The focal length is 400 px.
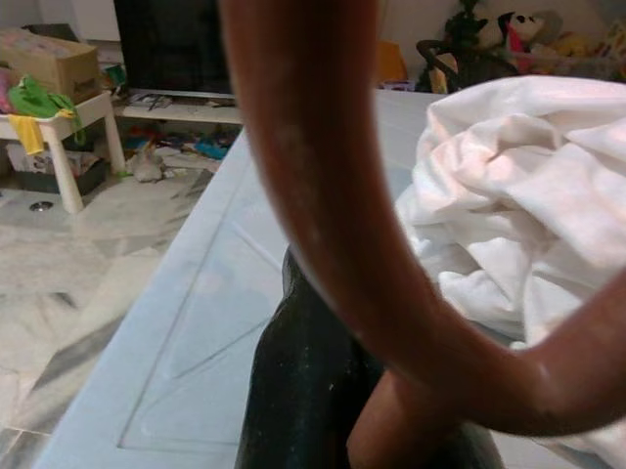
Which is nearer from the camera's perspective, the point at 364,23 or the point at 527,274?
the point at 364,23

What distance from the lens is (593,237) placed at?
0.134m

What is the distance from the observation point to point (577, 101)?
0.166m

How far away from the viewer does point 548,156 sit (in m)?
0.162

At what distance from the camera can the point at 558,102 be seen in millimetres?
171

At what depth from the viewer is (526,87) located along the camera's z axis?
189 mm

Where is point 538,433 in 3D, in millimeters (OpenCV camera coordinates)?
(27, 25, 49)

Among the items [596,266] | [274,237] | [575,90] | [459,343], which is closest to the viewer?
[459,343]

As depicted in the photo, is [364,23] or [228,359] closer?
[364,23]

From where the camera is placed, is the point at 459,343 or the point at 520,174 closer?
the point at 459,343

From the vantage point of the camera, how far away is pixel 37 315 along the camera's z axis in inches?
44.74

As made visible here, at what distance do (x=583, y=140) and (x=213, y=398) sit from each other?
17.7 centimetres

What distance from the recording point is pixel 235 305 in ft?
0.686

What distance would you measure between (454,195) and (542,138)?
44 mm

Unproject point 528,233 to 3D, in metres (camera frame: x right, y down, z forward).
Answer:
(0.086, 0.000, 0.163)

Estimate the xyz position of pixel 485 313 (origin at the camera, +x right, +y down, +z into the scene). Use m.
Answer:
(0.078, 0.037, 0.186)

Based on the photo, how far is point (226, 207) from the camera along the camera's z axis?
0.295 metres

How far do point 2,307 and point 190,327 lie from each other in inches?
50.82

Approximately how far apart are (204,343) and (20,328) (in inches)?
47.33

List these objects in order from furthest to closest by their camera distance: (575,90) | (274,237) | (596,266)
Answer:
(274,237)
(575,90)
(596,266)

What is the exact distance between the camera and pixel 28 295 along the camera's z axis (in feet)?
3.926

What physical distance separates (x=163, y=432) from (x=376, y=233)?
5.45 inches

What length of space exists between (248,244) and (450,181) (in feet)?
0.421
